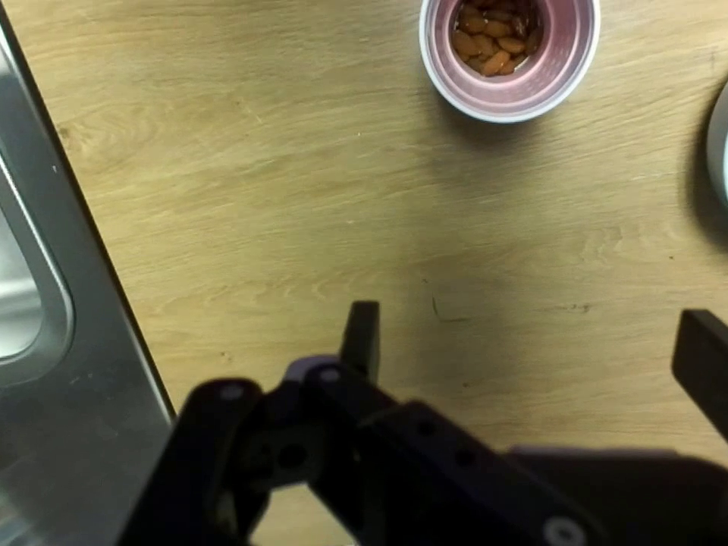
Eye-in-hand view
how far away is point <285, 513> from the camera in this shot
(Unit: centimetres) A rough figure will do. Say it as you would aloud. Sixty-two centimetres.
Depth ordering question: point <4, 409> in front of point <654, 129> relative to the camera? Return a boolean. False
What's the as-the-crow-flies distance from point <39, 59> to point <285, 513>, in centimetres? A rough figure will do. Say it as you would aloud. Forty-nine centimetres.
Work out which of point <216, 306> and point <161, 464> is closer to the camera. Point <161, 464>.
How far into the scene is point <39, 59>, counting from the camera, in centimetres? A rough figure will do. Say it as you would aloud. Forty-six centimetres.
